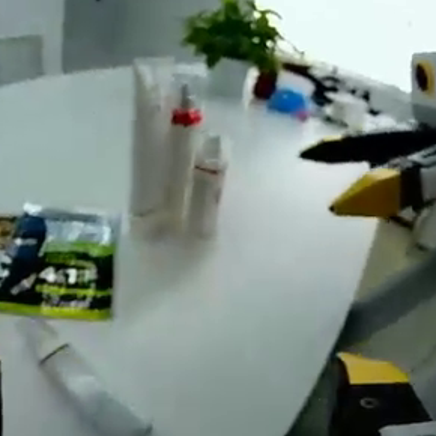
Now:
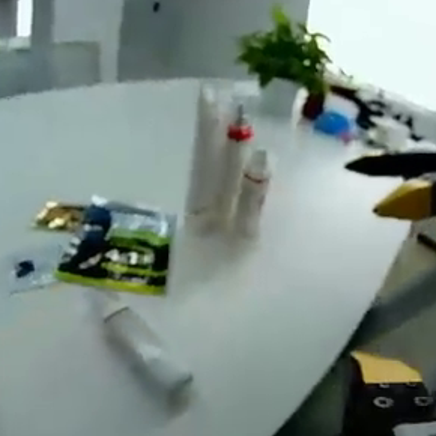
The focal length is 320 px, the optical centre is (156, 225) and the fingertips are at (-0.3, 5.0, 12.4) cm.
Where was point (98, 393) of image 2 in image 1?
out of view
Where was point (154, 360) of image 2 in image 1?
[101, 411]
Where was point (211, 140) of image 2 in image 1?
[153, 128]
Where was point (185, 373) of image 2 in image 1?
[143, 424]
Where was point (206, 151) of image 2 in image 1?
[148, 141]
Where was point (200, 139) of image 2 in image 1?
[140, 127]
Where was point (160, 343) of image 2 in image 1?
[107, 388]
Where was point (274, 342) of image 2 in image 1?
[246, 364]
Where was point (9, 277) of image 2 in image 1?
out of view
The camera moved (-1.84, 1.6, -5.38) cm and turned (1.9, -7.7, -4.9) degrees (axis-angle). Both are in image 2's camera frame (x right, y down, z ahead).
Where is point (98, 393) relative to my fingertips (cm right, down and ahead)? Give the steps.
Match in image 1: out of view, so can't triangulate
Estimated depth: about 22.2 cm
Right of the camera: about -4.5 cm
Down from the camera: about 13.1 cm
Offset = (right, down, depth) - fingertips = (-4.5, 13.1, 22.2) - (-0.3, 5.0, 12.4) = (-4.2, 8.1, 9.8) cm
Would closing now pinch that exact spot? no
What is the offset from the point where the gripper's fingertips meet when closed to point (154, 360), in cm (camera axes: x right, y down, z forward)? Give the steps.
Match in image 1: (101, 411)
Lens distortion: too large to triangulate
Estimated depth: about 22.5 cm
Right of the camera: about -0.2 cm
Down from the camera: about 10.1 cm
Offset = (right, down, depth) - fingertips = (-0.2, 10.1, 22.5) - (-0.3, 5.0, 12.4) = (0.1, 5.1, 10.1) cm
Would closing now pinch that exact spot? no
